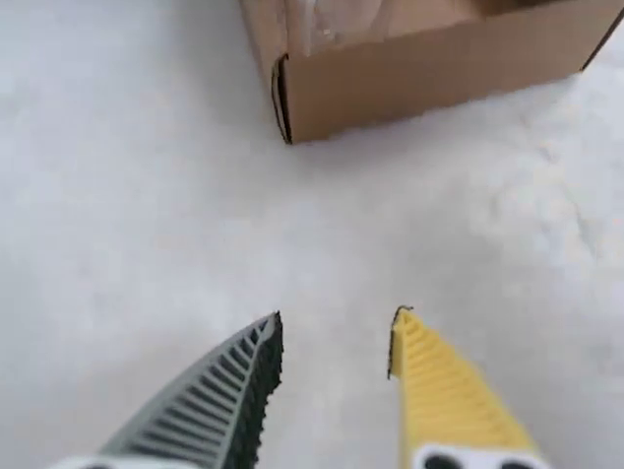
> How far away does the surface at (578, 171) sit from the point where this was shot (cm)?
around 20.4 centimetres
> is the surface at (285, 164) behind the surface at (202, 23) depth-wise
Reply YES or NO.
NO
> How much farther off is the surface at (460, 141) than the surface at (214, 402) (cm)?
around 12.4 centimetres
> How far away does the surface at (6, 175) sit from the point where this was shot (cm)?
around 20.7 centimetres
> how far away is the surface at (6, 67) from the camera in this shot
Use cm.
around 23.8 centimetres
